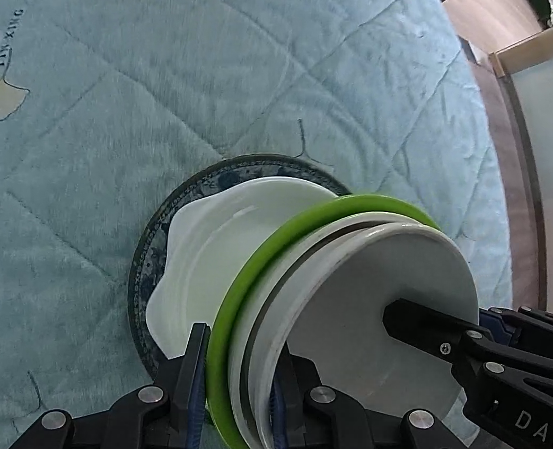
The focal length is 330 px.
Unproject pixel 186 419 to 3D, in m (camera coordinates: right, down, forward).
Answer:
(-0.021, 0.047, 0.066)

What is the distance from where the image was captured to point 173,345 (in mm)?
144

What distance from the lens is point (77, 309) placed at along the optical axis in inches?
6.21

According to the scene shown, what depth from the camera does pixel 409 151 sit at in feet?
0.916

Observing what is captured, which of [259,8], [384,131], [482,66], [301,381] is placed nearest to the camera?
[301,381]

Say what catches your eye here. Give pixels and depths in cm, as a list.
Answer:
- white bowl [234,245]: 18.1 cm
- blue-patterned plate [147,261]: 16.7 cm
- light blue quilted cloth [144,38]: 19.0 cm

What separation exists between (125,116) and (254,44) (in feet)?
0.377

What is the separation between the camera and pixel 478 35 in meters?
1.490

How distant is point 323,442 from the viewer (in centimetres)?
6.2

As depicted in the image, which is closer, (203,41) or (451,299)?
(451,299)

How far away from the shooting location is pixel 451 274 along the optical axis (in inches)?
4.73

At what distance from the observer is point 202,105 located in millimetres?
203

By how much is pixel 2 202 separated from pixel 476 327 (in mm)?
256

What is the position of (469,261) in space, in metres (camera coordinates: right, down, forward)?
(0.210, 0.036, 0.306)

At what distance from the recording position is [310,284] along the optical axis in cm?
8.5

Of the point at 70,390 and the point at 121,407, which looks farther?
the point at 70,390

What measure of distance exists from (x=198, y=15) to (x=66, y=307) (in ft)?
0.740

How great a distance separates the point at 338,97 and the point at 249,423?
0.240 metres
